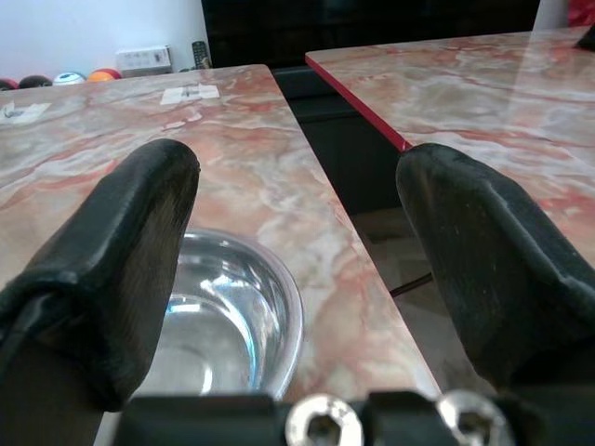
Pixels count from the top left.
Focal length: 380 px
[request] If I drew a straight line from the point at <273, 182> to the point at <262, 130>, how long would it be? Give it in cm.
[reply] 14.6
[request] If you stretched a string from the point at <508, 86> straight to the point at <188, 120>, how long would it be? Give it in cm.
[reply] 45.9
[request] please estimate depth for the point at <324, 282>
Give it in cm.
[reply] 23.4
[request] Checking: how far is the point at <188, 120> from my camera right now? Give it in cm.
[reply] 52.2
